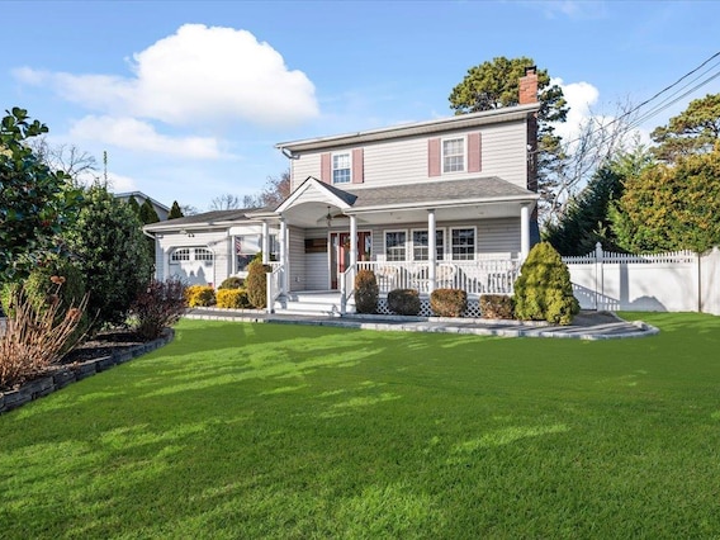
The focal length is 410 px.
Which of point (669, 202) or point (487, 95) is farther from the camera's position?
point (487, 95)

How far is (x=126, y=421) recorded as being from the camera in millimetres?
3849

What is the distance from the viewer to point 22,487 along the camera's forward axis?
271cm

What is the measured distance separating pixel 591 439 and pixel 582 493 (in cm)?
90

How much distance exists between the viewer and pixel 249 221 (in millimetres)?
17612

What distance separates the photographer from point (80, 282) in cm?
648

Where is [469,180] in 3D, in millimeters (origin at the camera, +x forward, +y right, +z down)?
(14143, 3802, -3089)

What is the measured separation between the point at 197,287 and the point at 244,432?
1426 cm

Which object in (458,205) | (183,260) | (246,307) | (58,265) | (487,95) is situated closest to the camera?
(58,265)

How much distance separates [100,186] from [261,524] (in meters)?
7.06

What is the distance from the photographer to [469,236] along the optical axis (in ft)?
47.6

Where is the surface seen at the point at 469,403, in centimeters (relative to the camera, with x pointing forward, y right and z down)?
(415, 111, 135)

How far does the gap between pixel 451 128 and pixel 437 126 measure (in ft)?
1.65

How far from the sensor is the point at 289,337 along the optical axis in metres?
8.98

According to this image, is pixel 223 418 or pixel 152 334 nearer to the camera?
pixel 223 418

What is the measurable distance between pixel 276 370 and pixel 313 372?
53 cm

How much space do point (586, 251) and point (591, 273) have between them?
3.53m

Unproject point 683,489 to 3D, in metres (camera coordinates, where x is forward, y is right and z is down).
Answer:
(2.45, 1.98, 1.34)

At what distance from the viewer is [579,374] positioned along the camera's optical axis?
17.5 ft

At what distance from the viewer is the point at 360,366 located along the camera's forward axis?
6005 millimetres

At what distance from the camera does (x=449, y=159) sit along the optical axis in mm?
14721

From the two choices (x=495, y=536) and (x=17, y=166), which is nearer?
(x=495, y=536)

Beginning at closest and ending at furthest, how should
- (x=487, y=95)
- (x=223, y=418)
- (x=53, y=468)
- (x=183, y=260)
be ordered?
(x=53, y=468), (x=223, y=418), (x=183, y=260), (x=487, y=95)
